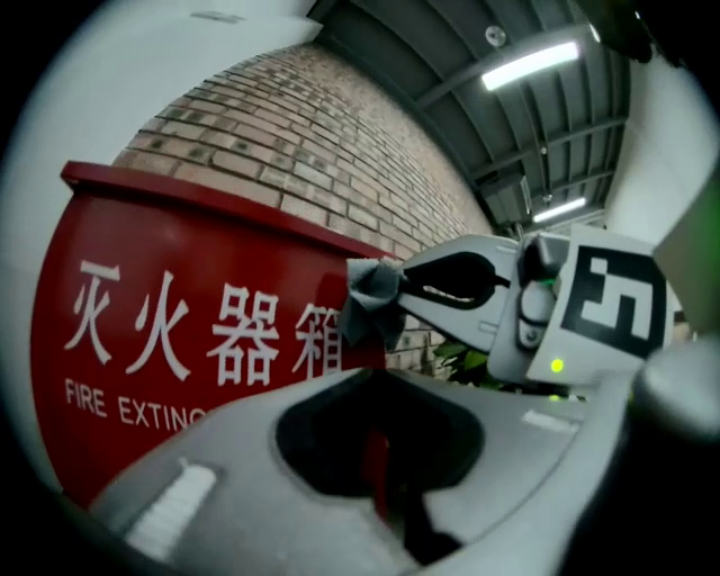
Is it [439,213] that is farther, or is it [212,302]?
[439,213]

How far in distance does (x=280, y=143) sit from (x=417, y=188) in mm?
703

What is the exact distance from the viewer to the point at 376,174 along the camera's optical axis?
0.591 metres

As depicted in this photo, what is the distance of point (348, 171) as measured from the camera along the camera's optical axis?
49.2 centimetres

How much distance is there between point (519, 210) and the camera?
238.5 cm

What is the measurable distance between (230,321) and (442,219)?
1.100m

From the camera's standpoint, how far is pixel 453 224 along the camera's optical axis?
109.1cm

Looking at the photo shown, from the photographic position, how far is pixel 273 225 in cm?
12.0

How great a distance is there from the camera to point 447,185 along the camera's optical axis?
4.204 ft

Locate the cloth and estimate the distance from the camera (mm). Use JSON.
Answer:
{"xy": [368, 300], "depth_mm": 135}

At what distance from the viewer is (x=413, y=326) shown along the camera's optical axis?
0.543m

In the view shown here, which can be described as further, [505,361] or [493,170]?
[493,170]

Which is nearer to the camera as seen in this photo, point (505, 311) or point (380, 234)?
point (505, 311)

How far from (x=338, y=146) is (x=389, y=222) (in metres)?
0.326

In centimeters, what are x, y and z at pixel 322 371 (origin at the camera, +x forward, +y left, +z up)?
(13.1, 3.8, -7.3)

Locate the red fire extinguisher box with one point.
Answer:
(169, 349)

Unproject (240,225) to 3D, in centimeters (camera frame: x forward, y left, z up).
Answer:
(10.9, 9.8, 4.7)

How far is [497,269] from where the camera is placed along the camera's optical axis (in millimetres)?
109

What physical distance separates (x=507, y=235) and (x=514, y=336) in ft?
14.849
